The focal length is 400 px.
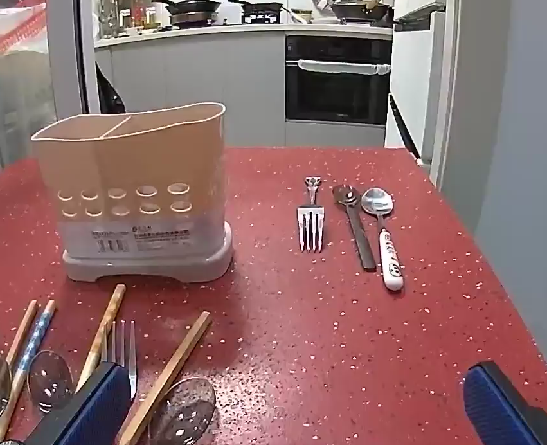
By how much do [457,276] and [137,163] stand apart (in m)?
0.271

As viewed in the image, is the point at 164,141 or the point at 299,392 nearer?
the point at 299,392

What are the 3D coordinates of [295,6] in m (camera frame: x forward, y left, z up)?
(2.184, -0.117, 1.337)

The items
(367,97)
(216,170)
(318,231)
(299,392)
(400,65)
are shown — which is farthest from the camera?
(367,97)

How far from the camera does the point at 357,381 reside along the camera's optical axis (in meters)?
0.220

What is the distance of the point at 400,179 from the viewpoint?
20.06 inches

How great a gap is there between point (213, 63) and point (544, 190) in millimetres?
1833

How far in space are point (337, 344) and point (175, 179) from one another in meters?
0.160

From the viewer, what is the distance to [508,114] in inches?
17.88

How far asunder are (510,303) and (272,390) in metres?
0.199

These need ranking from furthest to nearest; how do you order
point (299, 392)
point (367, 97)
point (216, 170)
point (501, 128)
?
point (367, 97) > point (501, 128) > point (216, 170) > point (299, 392)

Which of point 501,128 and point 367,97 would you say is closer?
point 501,128

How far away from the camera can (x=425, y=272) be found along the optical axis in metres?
0.316

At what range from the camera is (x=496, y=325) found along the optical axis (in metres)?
0.250

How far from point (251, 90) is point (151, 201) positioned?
184.5cm

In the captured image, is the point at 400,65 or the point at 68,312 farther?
the point at 400,65

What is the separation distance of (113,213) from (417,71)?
67.8 cm

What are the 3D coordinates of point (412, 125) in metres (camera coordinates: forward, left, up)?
(0.787, -0.293, 0.209)

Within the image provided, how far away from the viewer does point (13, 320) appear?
0.271 m

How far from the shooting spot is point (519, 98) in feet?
1.442

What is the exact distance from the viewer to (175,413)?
0.645 feet

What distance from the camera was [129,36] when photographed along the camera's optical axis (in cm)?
199.9

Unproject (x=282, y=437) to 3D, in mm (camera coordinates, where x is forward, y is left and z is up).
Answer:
(188, -4, -114)
